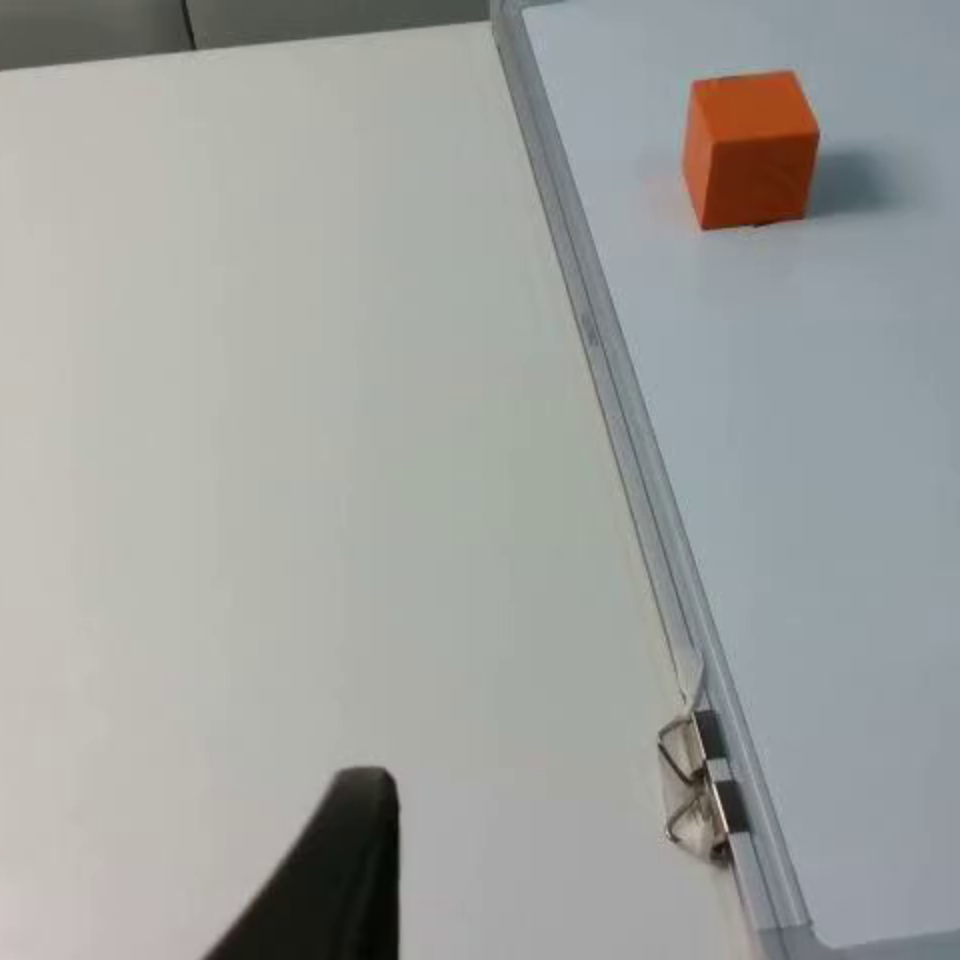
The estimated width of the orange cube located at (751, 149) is 6.4 centimetres.
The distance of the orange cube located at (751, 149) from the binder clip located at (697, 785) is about 29.5 centimetres.
